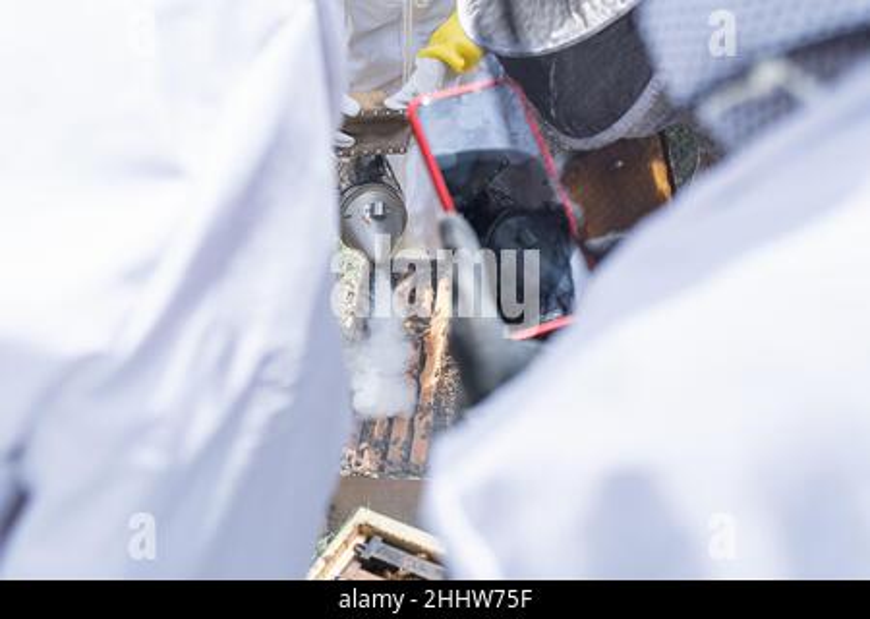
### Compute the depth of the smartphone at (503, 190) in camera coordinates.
70 cm

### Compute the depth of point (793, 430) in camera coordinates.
45 cm

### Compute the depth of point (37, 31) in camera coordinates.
51 cm

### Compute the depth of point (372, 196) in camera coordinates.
99 cm

